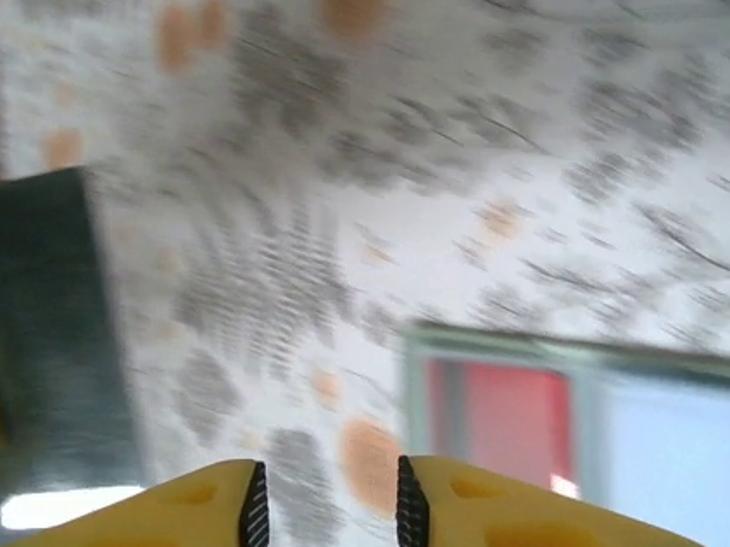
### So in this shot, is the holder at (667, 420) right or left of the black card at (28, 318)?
Right.

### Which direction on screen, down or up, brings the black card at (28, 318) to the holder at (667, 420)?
Down.

